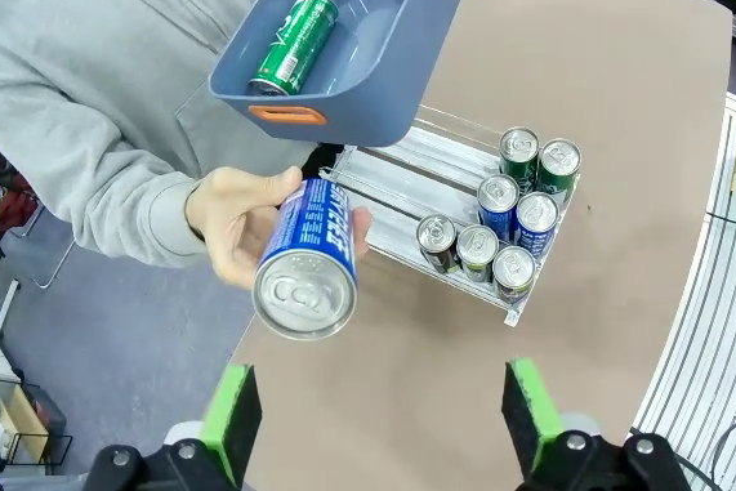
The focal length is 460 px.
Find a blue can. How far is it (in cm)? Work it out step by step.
Location: (499, 191)
Edge pixels: (478, 205), (514, 209)
Size in pixels = sqrt((514 - 478)^2 + (209 - 205)^2) = 36 px
True size ≈ 4.4 cm
Depth = focal length * true size / size in pixels = 460 * 4.4 / 36 = 56.2 cm
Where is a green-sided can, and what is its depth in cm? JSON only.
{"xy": [558, 168], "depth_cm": 54.5}
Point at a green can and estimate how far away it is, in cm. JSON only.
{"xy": [300, 36], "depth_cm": 48.0}
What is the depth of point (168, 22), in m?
0.54
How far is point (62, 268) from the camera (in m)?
2.06
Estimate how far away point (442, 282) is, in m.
0.68
